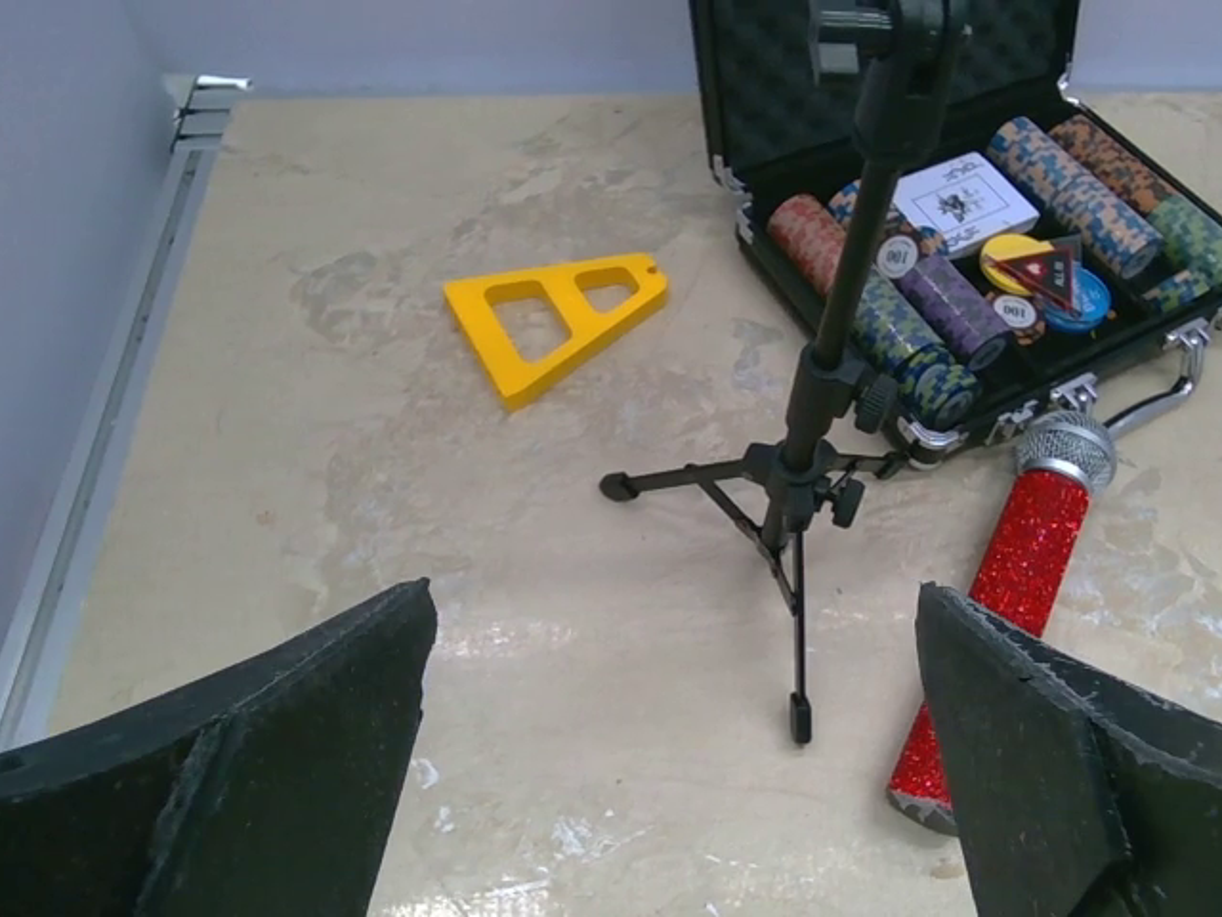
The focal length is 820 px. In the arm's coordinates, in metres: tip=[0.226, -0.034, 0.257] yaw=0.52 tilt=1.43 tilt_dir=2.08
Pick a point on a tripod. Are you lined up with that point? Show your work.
Tripod: at (894, 39)
Going straight down, the gripper lands at: (664, 838)
Error right in the image ≈ 0.045 m
Error up in the image ≈ 0.119 m
Image right, in the arm's axes = (cos(yaw), sin(yaw)) = (cos(0.52), sin(0.52)) = (0.868, 0.497)
Image up, in the arm's axes = (-sin(yaw), cos(yaw)) = (-0.497, 0.868)
Move = error right × image right + error up × image up = 0.045 × (0.868, 0.497) + 0.119 × (-0.497, 0.868) = (-0.020, 0.126) m
New position = tip + move = (0.226, -0.034) + (-0.020, 0.126) = (0.206, 0.092) m
Length of the move = √((-0.020)² + 0.126²) = 0.128 m
Lined up (within 0.02 m)? 0.128 ≥ 0.02, so no
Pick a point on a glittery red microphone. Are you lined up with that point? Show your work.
Glittery red microphone: at (1062, 449)
Going straight down, the gripper lands at: (664, 838)
Error right in the image ≈ 0.199 m
Error up in the image ≈ 0.179 m
Image right, in the arm's axes = (cos(yaw), sin(yaw)) = (cos(0.52), sin(0.52)) = (0.868, 0.497)
Image up, in the arm's axes = (-sin(yaw), cos(yaw)) = (-0.497, 0.868)
Move = error right × image right + error up × image up = 0.199 × (0.868, 0.497) + 0.179 × (-0.497, 0.868) = (0.084, 0.254) m
New position = tip + move = (0.226, -0.034) + (0.084, 0.254) = (0.310, 0.220) m
Length of the move = √(0.084² + 0.254²) = 0.268 m
Lined up (within 0.02 m)? 0.268 ≥ 0.02, so no
